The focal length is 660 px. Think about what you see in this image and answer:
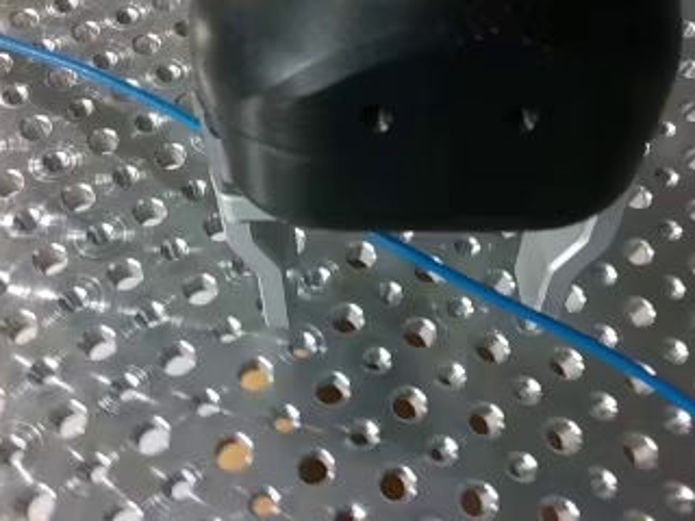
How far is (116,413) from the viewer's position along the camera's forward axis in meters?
0.162

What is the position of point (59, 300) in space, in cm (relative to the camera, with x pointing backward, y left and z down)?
(-17.4, 7.5, 1.1)

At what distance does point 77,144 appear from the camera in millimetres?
197

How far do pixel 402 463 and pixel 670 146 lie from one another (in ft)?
0.453

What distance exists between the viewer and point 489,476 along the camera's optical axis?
0.532ft

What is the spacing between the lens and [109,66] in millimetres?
212

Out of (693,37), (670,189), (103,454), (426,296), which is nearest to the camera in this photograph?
(103,454)

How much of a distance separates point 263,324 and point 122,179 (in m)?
0.061

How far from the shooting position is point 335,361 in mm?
173

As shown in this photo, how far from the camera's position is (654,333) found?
184 millimetres

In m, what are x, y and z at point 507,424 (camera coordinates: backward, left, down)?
(-0.169, -0.041, 0.042)

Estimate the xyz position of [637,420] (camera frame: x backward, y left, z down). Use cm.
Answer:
(-17.2, -7.6, 4.2)

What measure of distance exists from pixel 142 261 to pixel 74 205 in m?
0.027

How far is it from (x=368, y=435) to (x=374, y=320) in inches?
1.24

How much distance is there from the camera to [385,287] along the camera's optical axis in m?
0.185

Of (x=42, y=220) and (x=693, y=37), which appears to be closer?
(x=42, y=220)

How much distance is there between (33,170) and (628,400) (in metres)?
0.177

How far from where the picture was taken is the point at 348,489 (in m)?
0.158

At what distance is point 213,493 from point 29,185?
0.102 m

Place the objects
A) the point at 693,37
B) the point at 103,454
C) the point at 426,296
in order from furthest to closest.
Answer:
the point at 693,37
the point at 426,296
the point at 103,454

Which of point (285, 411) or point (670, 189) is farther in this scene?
point (670, 189)

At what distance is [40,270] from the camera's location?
17.8 cm
